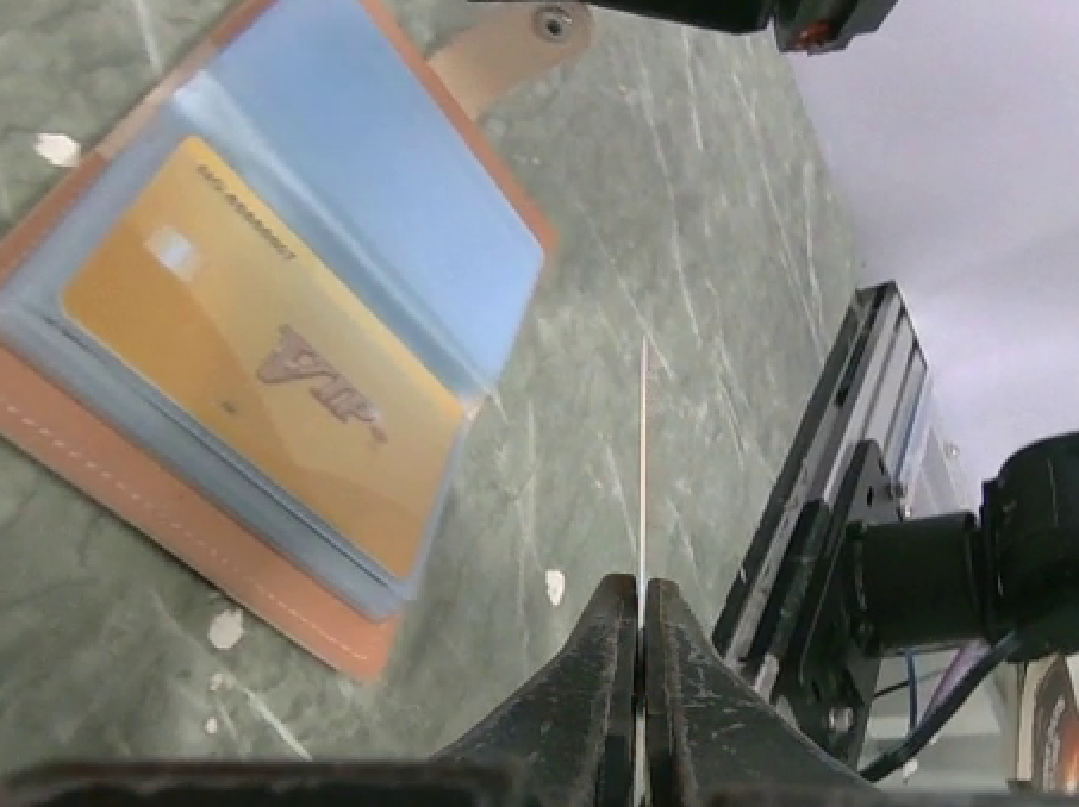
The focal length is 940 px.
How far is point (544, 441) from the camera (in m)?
0.282
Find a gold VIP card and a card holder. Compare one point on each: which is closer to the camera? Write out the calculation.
Gold VIP card: pixel (203, 291), depth ≈ 17.6 cm
Card holder: pixel (32, 355), depth ≈ 15.0 cm
Comparison: 15.0 < 17.6
Closer to the camera: card holder
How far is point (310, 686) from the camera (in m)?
0.196
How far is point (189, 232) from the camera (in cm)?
17.7
